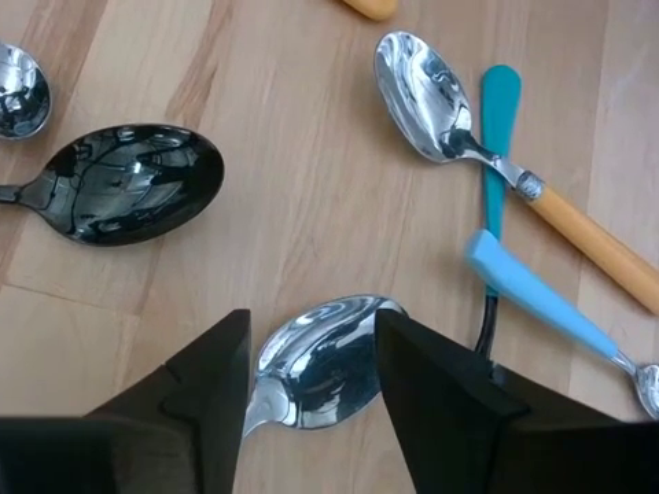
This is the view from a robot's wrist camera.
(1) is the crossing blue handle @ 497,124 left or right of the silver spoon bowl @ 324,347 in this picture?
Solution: Right.
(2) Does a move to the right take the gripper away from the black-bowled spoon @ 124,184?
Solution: Yes.
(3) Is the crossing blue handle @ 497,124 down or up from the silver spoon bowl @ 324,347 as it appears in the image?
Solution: Up.
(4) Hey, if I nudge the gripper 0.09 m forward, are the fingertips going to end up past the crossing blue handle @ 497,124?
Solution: No.
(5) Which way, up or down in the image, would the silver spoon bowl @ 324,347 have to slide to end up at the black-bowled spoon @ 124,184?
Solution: Up.
